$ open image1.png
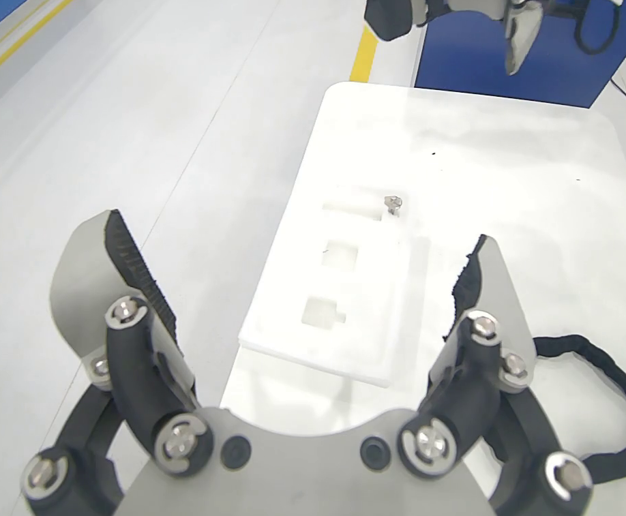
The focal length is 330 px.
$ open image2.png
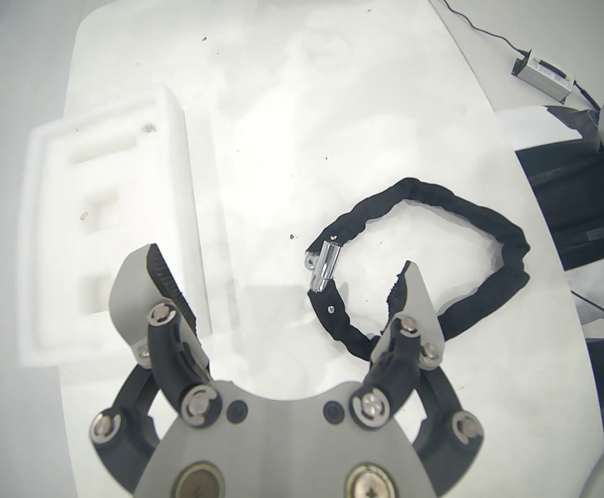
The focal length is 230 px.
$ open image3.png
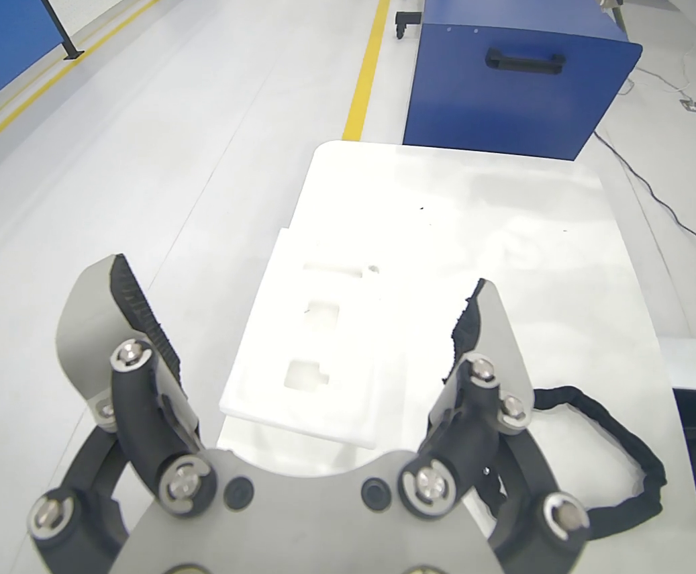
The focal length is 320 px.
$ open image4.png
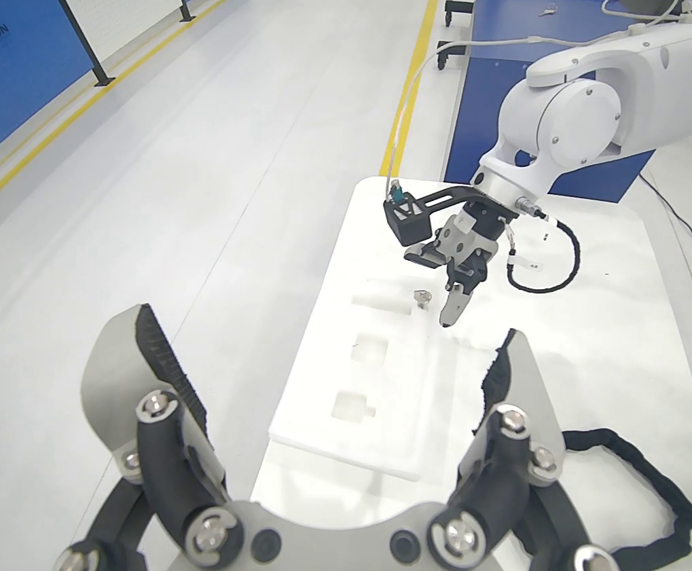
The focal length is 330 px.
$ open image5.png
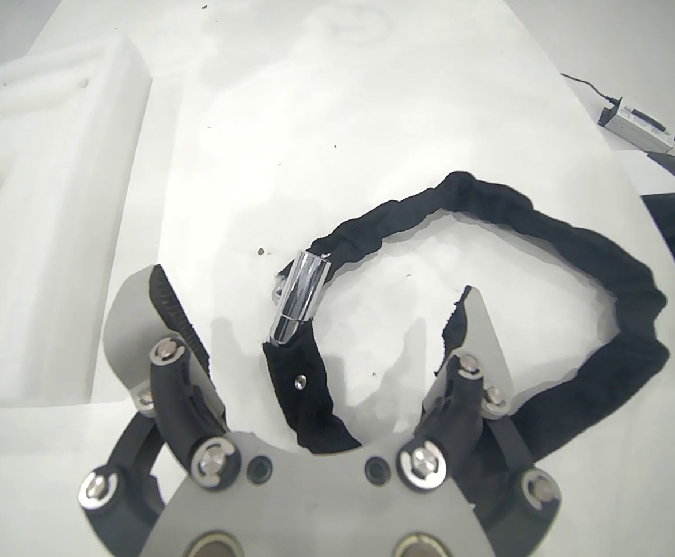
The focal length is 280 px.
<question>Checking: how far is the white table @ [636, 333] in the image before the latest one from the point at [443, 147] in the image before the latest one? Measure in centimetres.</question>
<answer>About 159.6 cm, straight-line.</answer>
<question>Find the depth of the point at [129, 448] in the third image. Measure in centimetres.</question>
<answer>Close to 6.6 cm.</answer>
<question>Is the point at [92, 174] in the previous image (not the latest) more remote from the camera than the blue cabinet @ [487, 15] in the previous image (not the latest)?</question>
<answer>yes</answer>
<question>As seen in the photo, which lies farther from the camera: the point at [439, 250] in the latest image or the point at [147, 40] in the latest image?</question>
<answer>Probably the point at [147, 40] in the latest image.</answer>
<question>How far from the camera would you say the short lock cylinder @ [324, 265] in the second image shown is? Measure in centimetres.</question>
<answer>Close to 21.5 cm.</answer>
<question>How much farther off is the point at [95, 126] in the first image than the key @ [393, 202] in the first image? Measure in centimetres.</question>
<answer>It's 104.3 cm deeper.</answer>
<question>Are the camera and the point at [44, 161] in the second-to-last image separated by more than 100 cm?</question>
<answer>yes</answer>
